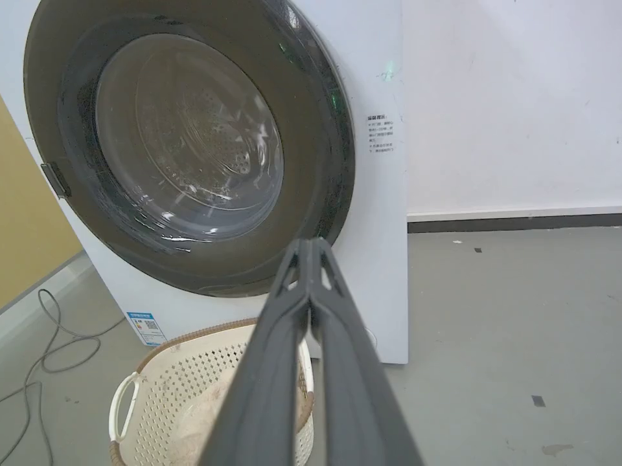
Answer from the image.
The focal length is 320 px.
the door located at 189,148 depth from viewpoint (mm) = 501
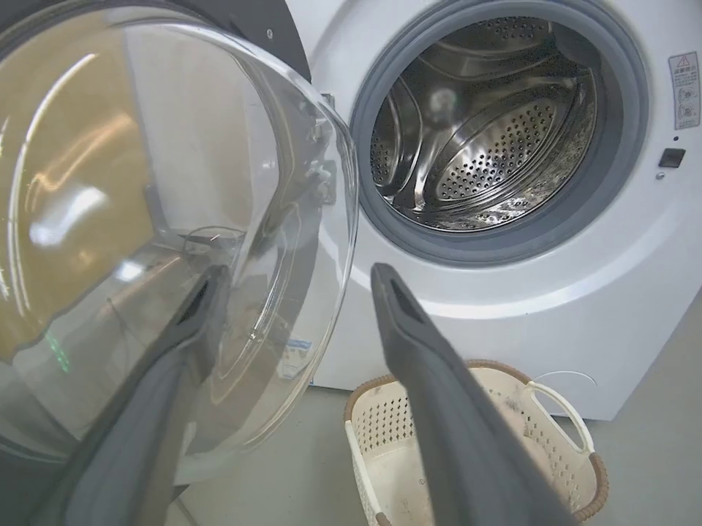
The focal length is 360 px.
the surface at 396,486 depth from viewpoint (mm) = 567
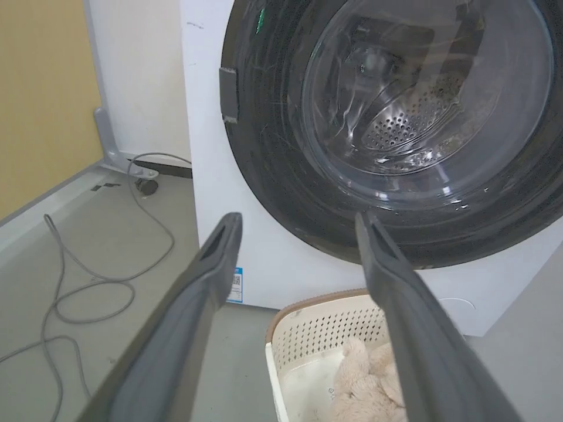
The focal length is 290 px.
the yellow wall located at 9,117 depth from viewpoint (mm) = 677
